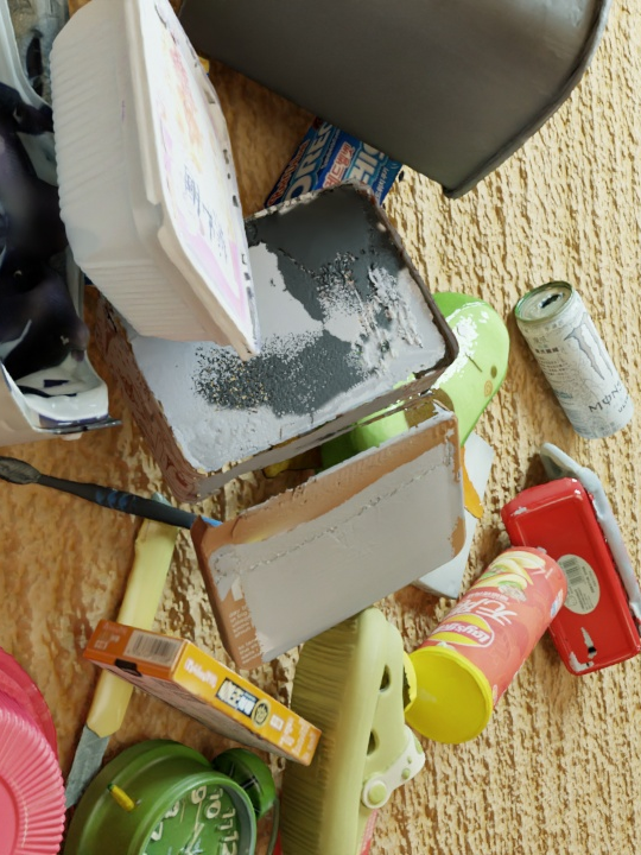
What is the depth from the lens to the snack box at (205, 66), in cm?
66.2
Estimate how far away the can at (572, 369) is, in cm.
97.5
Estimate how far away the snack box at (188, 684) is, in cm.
66.3
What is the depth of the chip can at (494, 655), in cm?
83.3
